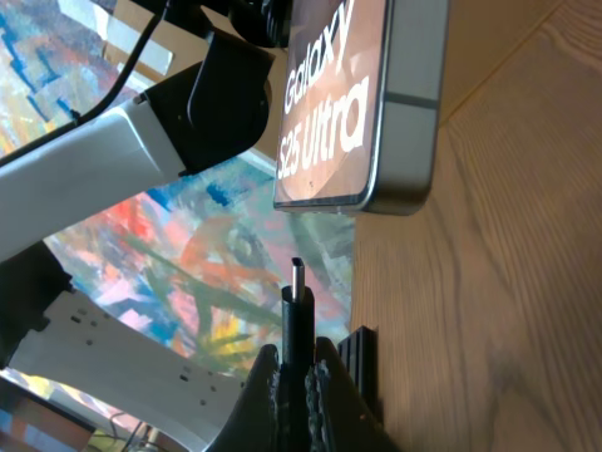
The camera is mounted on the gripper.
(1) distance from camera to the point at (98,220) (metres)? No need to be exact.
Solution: 1.07 metres
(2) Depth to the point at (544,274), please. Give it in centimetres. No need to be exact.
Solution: 39 centimetres
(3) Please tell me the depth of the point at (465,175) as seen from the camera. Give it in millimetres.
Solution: 599 millimetres
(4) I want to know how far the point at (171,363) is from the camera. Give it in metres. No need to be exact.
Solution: 0.36 metres
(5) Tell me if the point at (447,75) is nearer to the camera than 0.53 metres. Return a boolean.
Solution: false
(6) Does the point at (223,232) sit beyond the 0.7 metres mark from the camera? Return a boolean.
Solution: true
